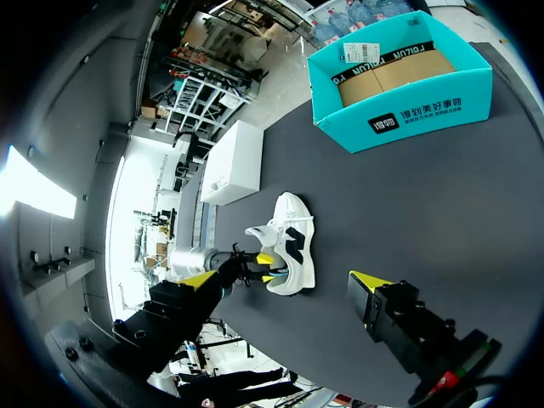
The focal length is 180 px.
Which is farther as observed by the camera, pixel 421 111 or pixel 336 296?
pixel 336 296

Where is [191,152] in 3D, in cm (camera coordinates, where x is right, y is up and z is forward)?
(-184.9, 112.8, 307.9)

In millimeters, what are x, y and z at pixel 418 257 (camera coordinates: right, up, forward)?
(265, -96, 271)

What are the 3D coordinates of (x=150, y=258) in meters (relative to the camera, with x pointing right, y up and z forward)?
(-3.255, -1.205, 3.325)

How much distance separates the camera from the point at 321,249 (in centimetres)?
45.6

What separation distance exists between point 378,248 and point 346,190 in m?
0.17

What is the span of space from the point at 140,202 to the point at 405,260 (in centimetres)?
492.6

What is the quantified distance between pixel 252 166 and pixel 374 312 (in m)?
0.70

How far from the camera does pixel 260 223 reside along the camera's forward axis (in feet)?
2.24

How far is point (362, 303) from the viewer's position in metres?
0.07

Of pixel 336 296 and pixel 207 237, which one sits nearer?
pixel 336 296

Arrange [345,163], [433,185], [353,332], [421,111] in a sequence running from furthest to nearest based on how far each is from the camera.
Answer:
[345,163] > [353,332] > [433,185] > [421,111]

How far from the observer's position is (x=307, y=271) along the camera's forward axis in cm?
44.2

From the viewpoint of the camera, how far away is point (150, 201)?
11.728ft

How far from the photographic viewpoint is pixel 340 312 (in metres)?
0.38

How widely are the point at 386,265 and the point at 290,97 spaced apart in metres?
2.43

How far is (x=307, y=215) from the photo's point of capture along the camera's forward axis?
1.588 ft

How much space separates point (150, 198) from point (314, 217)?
4662 millimetres

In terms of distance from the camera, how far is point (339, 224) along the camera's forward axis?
429mm

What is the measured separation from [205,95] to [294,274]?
4.74m

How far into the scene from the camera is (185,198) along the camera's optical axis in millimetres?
2071

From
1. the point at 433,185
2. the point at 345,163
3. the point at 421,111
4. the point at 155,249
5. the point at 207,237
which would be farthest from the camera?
the point at 155,249

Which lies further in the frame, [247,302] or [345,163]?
[247,302]
